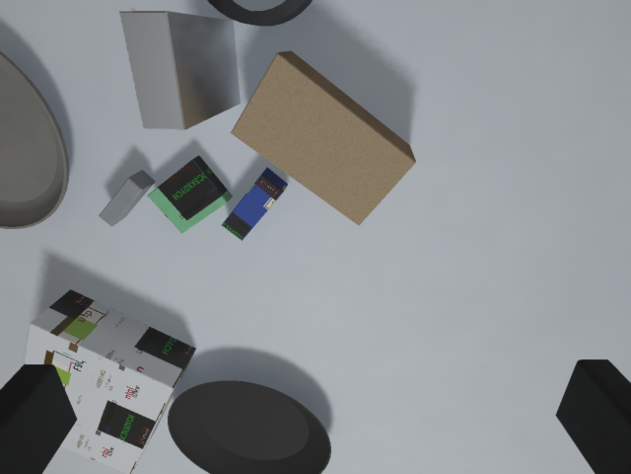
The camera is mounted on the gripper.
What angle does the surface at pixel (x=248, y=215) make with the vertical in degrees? 90 degrees.
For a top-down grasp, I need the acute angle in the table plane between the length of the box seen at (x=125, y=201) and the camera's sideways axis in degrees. 44 degrees.
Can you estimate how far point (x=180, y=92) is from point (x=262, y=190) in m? 0.12m.
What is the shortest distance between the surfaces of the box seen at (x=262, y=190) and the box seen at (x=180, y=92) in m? 0.06m.
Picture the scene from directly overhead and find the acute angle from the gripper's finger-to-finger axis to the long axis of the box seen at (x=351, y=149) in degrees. 36 degrees.
